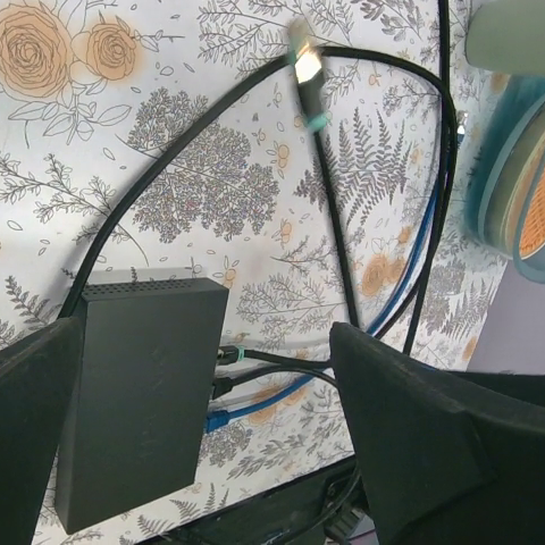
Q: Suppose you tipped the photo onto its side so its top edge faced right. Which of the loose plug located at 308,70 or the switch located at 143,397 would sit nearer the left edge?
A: the switch
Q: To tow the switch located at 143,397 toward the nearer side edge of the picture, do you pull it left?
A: yes
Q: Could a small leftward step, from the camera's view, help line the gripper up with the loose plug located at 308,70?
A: no
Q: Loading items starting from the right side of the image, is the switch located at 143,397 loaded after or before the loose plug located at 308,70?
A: after
